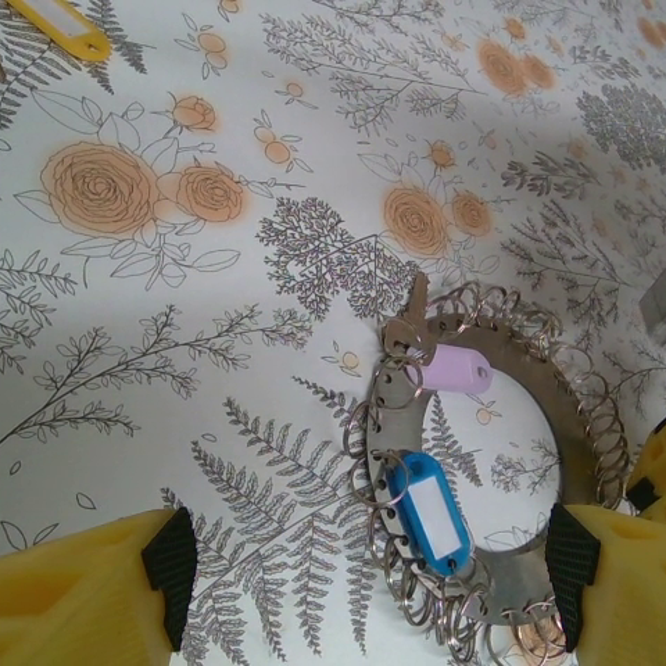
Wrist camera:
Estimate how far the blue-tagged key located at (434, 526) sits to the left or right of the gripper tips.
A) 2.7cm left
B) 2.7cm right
B

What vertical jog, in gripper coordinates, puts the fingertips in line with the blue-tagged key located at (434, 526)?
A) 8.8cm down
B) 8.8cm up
A

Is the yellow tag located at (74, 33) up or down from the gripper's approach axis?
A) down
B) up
B

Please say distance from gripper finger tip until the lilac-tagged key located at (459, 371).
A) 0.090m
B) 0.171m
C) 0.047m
B

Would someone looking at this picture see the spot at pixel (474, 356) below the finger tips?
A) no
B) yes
A

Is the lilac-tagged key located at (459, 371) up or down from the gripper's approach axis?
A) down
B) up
A

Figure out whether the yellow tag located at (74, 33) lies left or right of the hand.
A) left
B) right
A

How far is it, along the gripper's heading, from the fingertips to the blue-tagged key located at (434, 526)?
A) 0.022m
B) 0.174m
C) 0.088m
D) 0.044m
C

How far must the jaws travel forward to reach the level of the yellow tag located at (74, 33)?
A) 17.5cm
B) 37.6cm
A

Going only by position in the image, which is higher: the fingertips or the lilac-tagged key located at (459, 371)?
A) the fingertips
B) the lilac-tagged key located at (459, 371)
B

